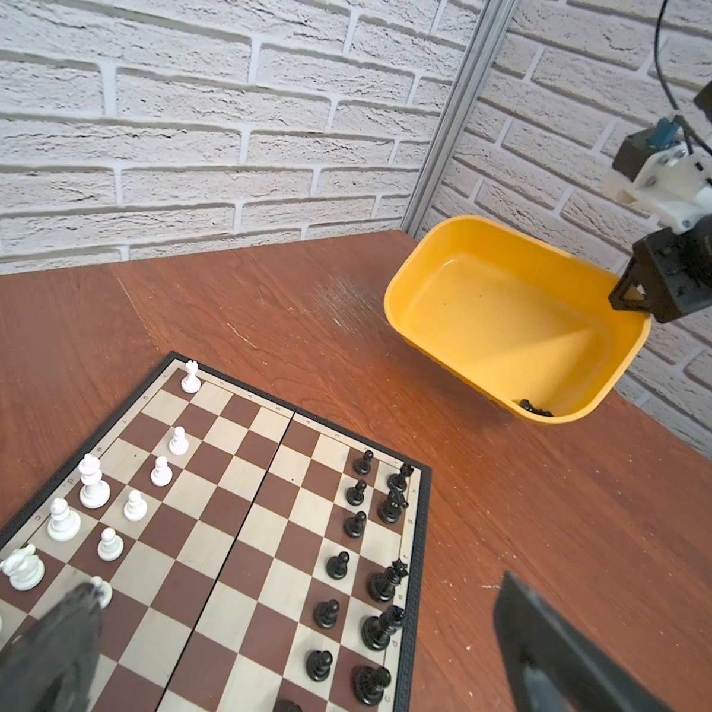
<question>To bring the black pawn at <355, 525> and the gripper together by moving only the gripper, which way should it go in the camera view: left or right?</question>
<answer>Right</answer>
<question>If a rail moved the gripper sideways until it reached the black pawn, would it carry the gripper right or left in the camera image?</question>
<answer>Right</answer>
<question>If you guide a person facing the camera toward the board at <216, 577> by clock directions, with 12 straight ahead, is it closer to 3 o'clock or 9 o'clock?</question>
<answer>3 o'clock</answer>
